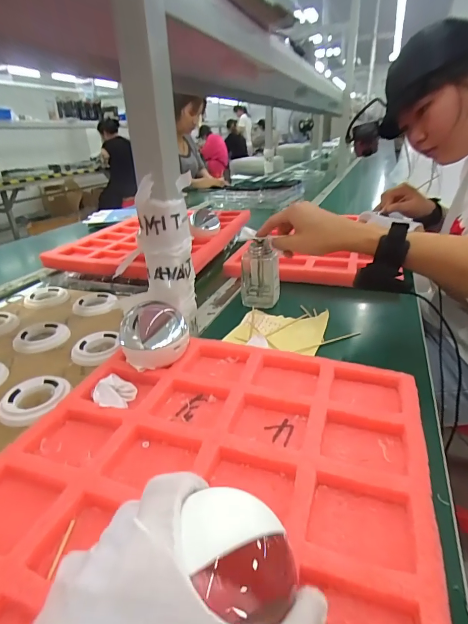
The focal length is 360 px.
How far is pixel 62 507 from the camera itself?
0.255 m

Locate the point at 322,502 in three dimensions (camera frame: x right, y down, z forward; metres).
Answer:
(0.065, 0.141, 0.267)

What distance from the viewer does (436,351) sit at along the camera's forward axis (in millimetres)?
752

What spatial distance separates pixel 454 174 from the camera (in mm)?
789

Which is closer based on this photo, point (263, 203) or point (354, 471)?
point (354, 471)

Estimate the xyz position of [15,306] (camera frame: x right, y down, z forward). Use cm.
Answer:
(-36.7, -1.0, 60.8)

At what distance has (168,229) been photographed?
1.363 feet

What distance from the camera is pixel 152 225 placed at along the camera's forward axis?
41.7 centimetres

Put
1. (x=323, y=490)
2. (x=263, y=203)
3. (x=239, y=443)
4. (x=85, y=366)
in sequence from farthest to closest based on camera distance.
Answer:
(x=263, y=203) → (x=85, y=366) → (x=239, y=443) → (x=323, y=490)

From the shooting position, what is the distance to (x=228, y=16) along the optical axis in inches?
24.15

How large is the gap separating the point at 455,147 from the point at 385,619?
2.424 ft

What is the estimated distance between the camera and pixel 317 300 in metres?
0.647

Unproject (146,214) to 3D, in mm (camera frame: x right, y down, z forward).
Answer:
(-99, -110, 411)

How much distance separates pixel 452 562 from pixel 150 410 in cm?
25.6

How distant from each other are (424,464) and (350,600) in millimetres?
113

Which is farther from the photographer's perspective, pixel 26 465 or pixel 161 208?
pixel 161 208

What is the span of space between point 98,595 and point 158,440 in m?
0.183

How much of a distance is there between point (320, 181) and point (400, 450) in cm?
223.3

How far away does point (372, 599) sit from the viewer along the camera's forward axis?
0.684 feet

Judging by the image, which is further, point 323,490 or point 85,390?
point 85,390

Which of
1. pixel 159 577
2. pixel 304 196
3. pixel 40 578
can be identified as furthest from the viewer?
pixel 304 196

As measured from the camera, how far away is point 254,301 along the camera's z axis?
0.608 metres

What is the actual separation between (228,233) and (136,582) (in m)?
0.877
